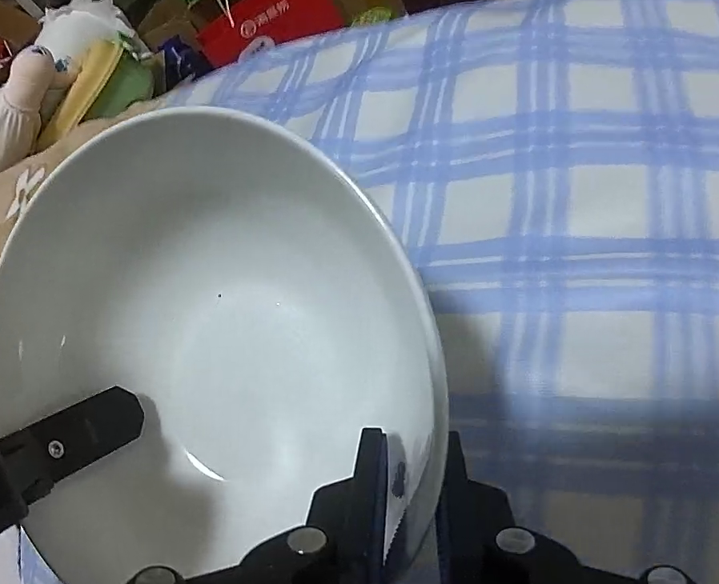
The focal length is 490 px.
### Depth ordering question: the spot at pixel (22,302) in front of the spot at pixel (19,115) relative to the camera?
yep

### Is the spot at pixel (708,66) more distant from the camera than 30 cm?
nope

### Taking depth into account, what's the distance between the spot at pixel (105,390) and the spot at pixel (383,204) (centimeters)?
~12.8 cm

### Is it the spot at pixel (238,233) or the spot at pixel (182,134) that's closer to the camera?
the spot at pixel (182,134)

